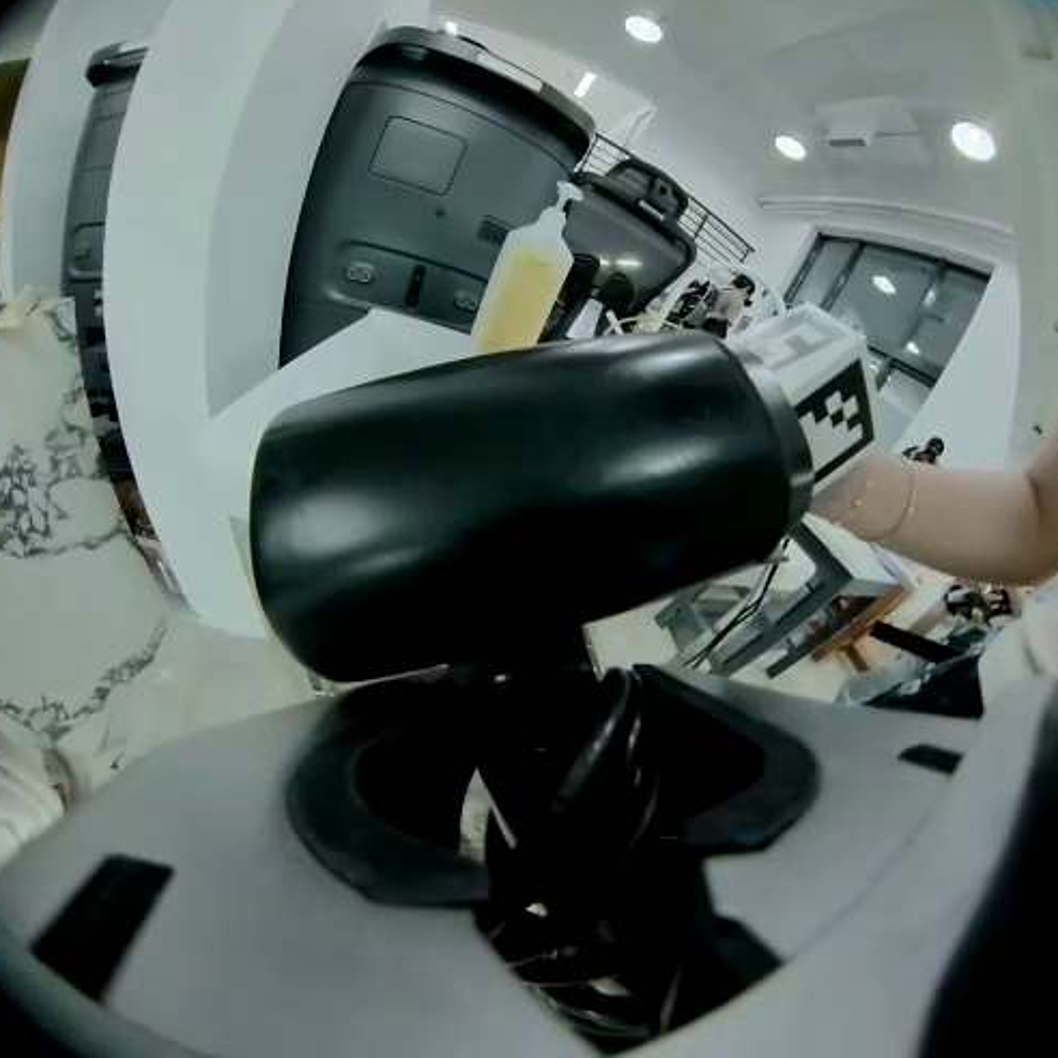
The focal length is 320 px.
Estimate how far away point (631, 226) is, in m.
0.864
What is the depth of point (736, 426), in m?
0.064
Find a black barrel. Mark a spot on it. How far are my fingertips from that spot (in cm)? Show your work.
Where the fingertips would meet: pixel (578, 654), depth ≈ 11.0 cm
Black barrel: pixel (512, 495), depth ≈ 6.0 cm
Ahead = object depth - fingertip depth = 6.0 - 11.0 = -5.0 cm
Right of the fingertips ≈ -1.6 cm
Down from the fingertips ≈ -5.5 cm
Total distance = sqrt(ahead^2 + right^2 + down^2) = sqrt((-5.0)^2 + (-1.6)^2 + (-5.5)^2) = 7.6 cm
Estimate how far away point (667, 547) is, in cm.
6.7
